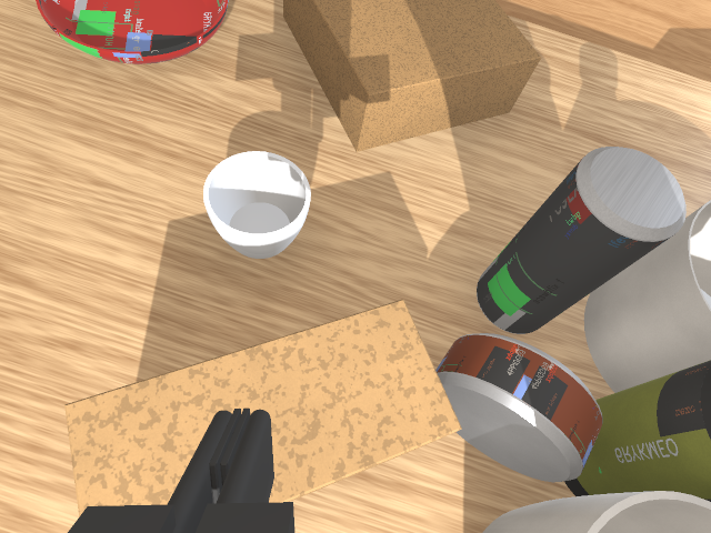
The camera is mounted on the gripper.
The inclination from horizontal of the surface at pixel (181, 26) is 0 deg.
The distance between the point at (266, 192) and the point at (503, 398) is 20.5 cm.
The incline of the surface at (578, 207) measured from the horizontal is 90 deg.
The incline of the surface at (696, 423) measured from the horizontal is 90 deg.
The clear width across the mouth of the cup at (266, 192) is 5.8 cm.
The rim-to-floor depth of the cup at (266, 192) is 4.1 cm.
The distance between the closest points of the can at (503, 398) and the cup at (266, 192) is 11.4 cm.
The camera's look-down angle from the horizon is 62 deg.
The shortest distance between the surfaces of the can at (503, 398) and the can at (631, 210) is 4.1 cm.
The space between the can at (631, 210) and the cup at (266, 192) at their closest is 12.3 cm.
